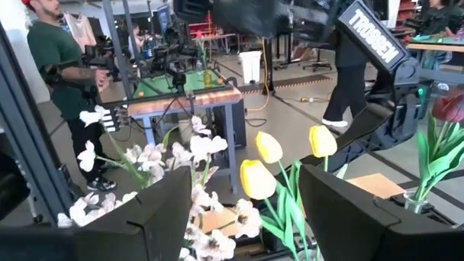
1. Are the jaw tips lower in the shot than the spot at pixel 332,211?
no
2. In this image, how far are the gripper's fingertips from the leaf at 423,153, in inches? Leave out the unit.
17.2
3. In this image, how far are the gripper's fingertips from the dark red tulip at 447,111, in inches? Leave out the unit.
16.4
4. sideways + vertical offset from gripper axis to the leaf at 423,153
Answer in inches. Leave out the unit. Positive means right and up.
12.7, -4.4
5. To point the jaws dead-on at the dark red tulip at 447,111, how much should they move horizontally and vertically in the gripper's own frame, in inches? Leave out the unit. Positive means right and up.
12.8, -1.5
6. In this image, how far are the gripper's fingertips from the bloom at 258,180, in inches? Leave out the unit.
6.1
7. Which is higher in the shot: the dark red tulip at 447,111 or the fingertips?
the dark red tulip at 447,111
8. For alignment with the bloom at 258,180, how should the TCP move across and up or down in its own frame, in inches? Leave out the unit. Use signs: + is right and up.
1.2, -3.1
